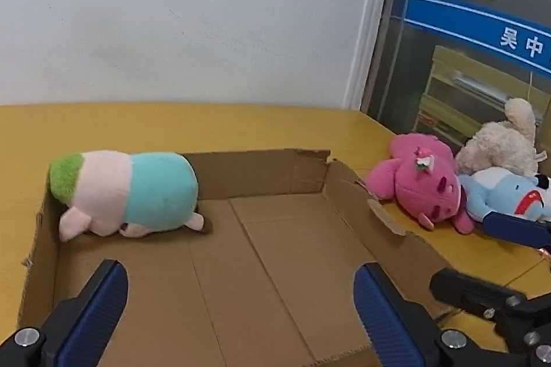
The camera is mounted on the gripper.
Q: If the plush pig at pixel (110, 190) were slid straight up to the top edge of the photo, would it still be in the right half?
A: No
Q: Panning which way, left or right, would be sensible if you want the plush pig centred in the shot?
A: Left
